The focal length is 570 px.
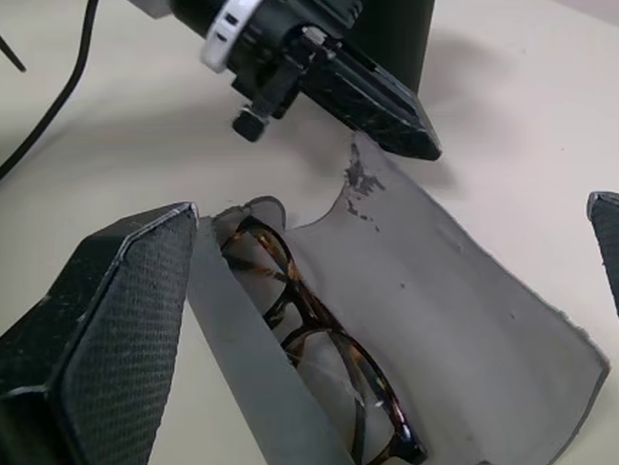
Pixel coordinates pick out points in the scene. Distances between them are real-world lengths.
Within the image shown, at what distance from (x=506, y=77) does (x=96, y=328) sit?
1.290 feet

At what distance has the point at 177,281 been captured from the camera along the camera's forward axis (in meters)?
0.094

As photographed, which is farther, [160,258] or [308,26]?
[308,26]

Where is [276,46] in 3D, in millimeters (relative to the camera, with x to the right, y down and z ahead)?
(-14, -79, 237)

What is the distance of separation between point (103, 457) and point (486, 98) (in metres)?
0.361

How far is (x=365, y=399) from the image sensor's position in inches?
8.22

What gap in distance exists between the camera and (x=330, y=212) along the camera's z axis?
0.282m

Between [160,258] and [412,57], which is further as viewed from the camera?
[412,57]

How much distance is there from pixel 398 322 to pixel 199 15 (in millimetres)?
161

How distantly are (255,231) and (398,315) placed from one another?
0.075m

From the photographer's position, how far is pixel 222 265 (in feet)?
0.749

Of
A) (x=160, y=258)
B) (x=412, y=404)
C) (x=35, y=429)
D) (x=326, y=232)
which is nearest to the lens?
(x=35, y=429)

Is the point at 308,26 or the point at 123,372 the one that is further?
the point at 308,26

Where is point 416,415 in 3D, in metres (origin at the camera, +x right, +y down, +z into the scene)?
(0.038, 0.065, 0.205)

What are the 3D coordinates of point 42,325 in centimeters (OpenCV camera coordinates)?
(-2.9, 1.0, 6.5)

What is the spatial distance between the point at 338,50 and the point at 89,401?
219 millimetres

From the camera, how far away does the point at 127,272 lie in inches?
2.90

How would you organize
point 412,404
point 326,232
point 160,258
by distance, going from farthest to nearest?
point 326,232 → point 412,404 → point 160,258

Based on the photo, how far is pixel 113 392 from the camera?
6.9cm

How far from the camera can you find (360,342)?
23.0 centimetres

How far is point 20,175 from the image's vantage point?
1.032 feet

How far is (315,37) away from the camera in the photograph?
23.7 cm

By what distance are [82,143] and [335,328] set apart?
198 mm
